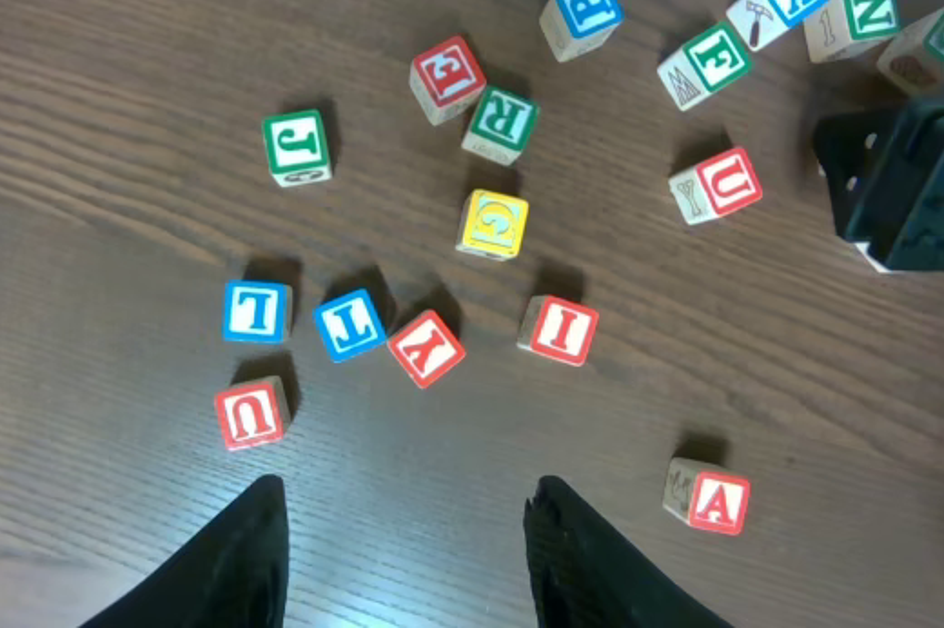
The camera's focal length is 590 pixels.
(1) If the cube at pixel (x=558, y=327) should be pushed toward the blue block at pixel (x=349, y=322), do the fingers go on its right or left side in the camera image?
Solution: Right.
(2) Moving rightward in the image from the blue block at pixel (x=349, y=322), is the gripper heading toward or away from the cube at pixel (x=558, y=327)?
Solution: Toward.
